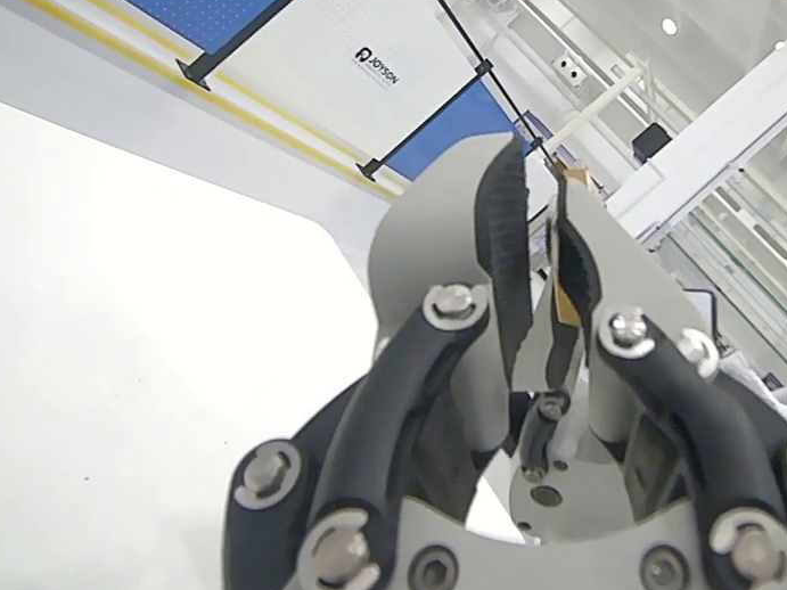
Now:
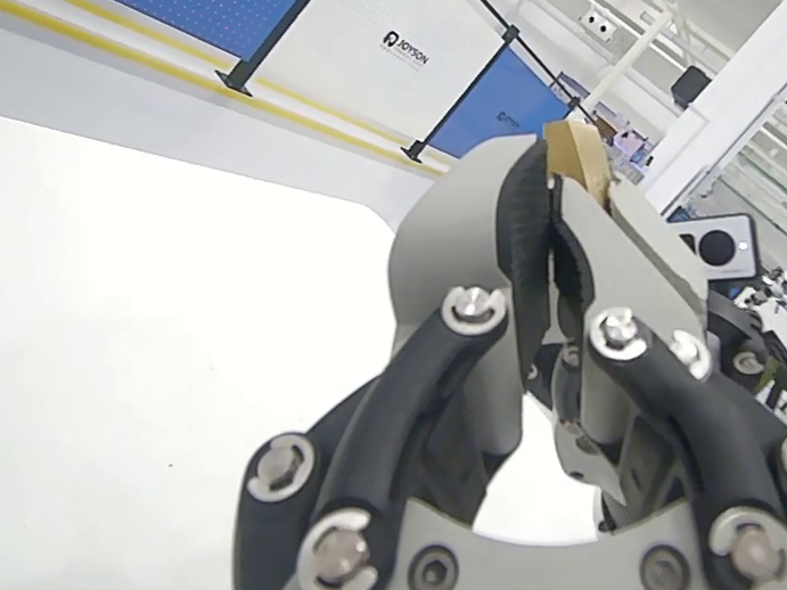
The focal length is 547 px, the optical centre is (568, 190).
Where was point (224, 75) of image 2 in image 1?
[185, 66]
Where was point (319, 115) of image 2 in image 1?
[276, 119]
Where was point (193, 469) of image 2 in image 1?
[107, 482]
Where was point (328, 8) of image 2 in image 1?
[304, 15]
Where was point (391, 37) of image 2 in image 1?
[363, 52]
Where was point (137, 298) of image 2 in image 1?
[71, 294]
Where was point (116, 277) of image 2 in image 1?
[53, 268]
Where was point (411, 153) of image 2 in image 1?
[366, 171]
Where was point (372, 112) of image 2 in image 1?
[333, 124]
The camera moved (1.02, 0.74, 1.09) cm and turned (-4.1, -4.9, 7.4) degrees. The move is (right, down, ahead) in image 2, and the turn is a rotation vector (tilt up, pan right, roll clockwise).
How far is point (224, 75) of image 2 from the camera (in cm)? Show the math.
In image 1: (185, 66)
Lens distortion: too large to triangulate
Depth by eye ≈ 241.0 cm
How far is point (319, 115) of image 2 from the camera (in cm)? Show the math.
In image 1: (276, 119)
Lens distortion: small
Corrected for the turn = (276, 119) rotated by (4.1, 4.9, -7.4) degrees = (322, 117)
Parallax in x = 322 - 319 = 3 px, too small to triangulate
Depth by eye ≈ 296.6 cm
